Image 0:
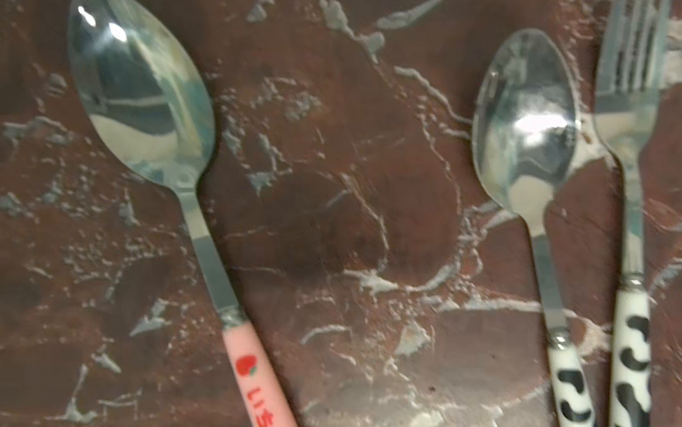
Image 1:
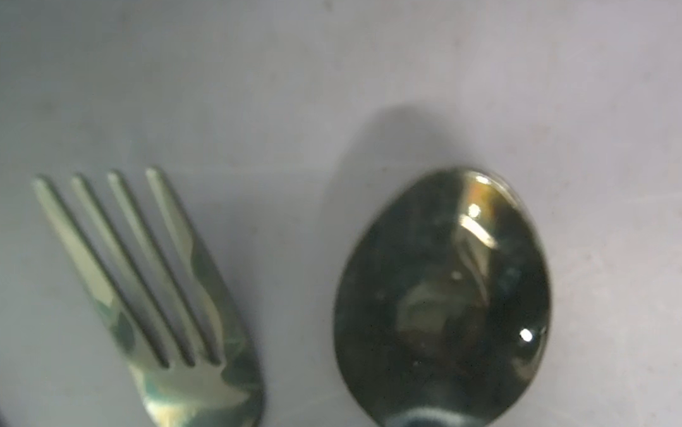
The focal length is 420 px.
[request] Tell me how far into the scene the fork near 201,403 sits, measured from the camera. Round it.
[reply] 8 cm
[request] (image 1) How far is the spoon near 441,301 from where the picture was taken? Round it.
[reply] 7 cm
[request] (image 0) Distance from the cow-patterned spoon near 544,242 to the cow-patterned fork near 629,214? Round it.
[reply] 3 cm
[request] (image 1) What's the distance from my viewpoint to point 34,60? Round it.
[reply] 7 cm
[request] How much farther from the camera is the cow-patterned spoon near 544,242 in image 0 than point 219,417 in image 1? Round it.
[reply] 6 cm
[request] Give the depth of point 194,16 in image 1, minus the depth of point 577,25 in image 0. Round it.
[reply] -8 cm
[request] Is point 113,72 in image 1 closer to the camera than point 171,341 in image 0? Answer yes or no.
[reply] Yes
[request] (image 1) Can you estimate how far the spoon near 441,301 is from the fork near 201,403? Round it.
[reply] 5 cm
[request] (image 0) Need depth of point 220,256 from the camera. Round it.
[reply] 15 cm
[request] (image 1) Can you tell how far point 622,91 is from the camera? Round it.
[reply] 6 cm
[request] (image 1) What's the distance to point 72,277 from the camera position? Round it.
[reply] 8 cm
